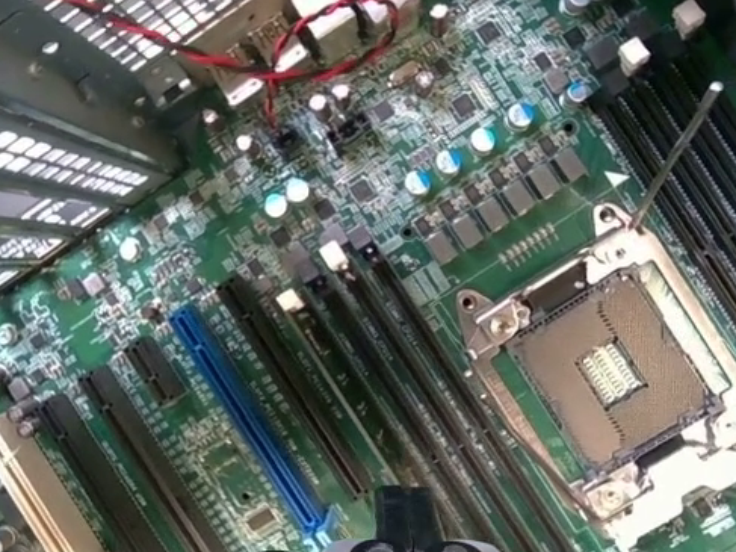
**Question:** The empty processor socket is where the motherboard at [372, 212] has to end up. Which way does it move, left or right?
**Answer:** Right.

**Question:** Is the empty processor socket too wide for the jaws at an opening of 8 centimetres?
**Answer:** No.

**Question:** Compared with the empty processor socket, is the motherboard at [372, 212] down or up in the picture?
**Answer:** Up.

